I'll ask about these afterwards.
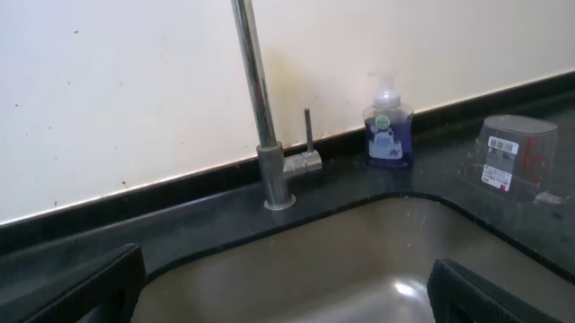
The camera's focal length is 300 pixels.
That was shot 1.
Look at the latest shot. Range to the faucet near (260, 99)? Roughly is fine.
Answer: Somewhere near 40 centimetres.
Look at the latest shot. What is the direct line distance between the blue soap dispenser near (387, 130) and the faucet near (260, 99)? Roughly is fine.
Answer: About 23 centimetres.
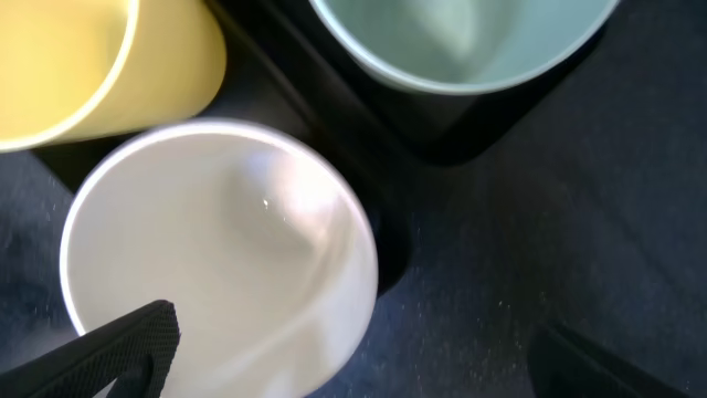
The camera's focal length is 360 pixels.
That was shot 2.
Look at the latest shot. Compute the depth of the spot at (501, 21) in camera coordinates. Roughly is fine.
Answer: I'd estimate 14 centimetres.
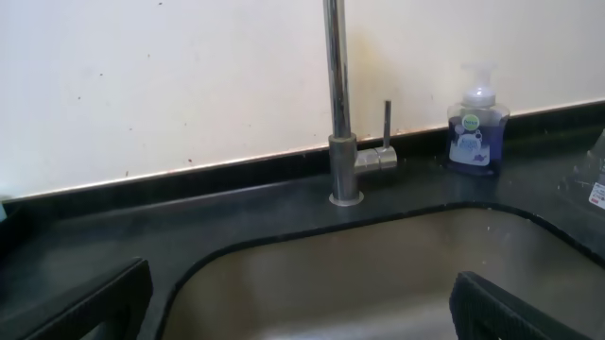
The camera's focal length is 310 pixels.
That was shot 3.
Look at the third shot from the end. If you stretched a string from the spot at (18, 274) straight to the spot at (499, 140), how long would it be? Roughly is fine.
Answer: Straight line: 67 centimetres.
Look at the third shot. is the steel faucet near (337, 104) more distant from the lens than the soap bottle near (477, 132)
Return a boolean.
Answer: false
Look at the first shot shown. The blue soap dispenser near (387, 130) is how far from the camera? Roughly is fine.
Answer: It's roughly 50 centimetres from the lens.
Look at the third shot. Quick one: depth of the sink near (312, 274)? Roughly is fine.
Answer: The camera is 42 centimetres from the sink near (312, 274).
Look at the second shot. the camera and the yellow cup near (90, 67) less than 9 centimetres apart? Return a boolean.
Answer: false
